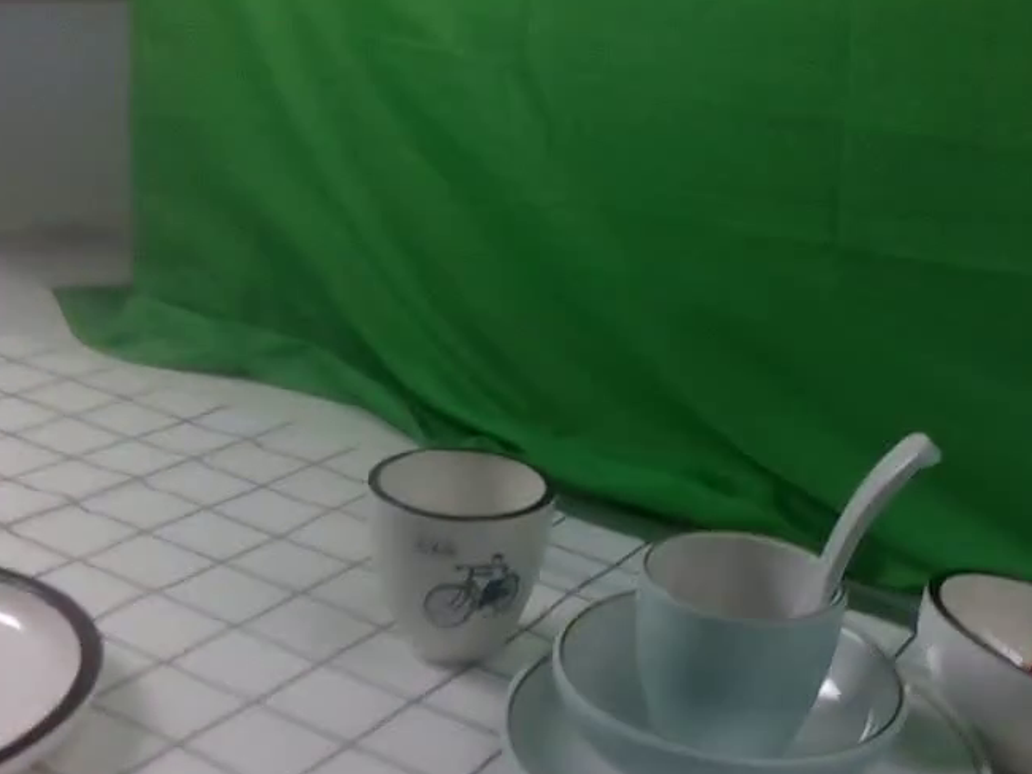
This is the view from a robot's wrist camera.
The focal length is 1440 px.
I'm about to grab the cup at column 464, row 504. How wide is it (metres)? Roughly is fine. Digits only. 0.07
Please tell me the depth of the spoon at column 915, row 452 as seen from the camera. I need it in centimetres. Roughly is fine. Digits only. 49
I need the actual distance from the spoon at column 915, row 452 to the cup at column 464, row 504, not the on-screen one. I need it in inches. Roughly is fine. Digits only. 8
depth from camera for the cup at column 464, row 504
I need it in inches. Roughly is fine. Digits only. 24
